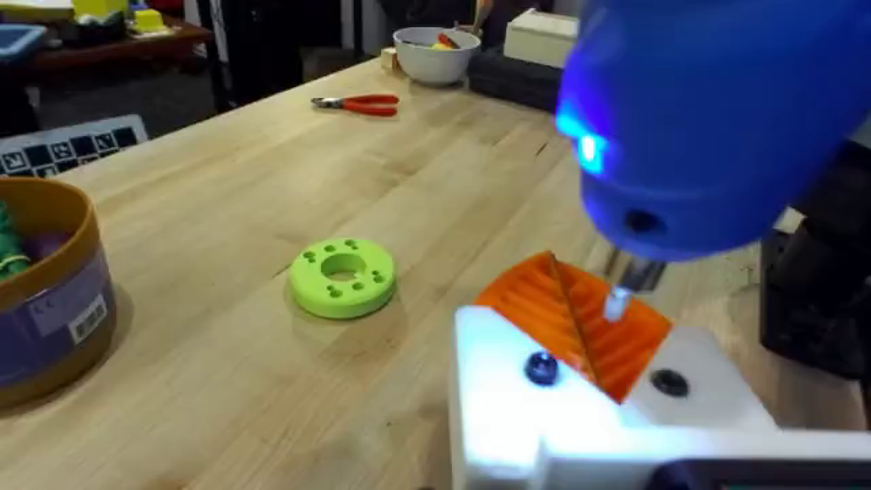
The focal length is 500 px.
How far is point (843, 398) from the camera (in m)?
0.367
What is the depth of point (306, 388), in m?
0.342
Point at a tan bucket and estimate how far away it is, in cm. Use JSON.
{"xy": [40, 300], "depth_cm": 28.4}
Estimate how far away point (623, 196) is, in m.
0.082
